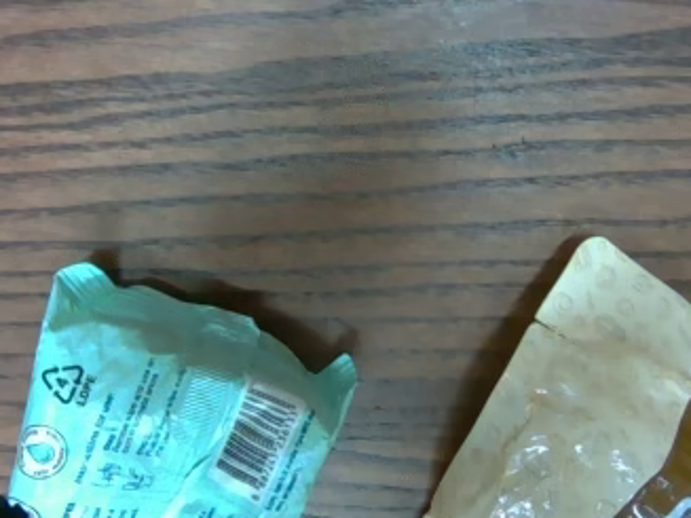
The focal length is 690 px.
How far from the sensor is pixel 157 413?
0.544 ft

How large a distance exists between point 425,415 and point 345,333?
3.3 centimetres

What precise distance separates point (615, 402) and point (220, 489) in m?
0.10

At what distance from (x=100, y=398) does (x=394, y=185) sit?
0.291ft

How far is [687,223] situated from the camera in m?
0.18

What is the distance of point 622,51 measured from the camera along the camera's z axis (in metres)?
0.17

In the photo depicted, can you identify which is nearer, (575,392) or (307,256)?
(575,392)

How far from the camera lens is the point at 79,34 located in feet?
0.57

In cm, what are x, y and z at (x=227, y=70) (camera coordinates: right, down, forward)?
(-2.9, -4.7, 17.4)

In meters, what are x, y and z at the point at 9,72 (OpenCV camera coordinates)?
(-0.084, -0.046, 0.177)

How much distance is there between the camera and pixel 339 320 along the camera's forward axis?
0.607 feet

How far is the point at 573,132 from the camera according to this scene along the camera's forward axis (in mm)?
173

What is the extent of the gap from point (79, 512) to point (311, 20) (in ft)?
0.44

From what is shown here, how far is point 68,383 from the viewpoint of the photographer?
0.16 metres

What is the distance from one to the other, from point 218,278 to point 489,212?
2.89 inches

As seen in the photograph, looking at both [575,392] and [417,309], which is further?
[417,309]

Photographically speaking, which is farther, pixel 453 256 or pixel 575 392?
pixel 453 256

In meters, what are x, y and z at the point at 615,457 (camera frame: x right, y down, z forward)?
(0.065, 0.048, 0.159)

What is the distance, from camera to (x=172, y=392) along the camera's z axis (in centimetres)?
16.6

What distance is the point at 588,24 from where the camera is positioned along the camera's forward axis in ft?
0.55

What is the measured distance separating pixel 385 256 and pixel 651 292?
0.225 feet
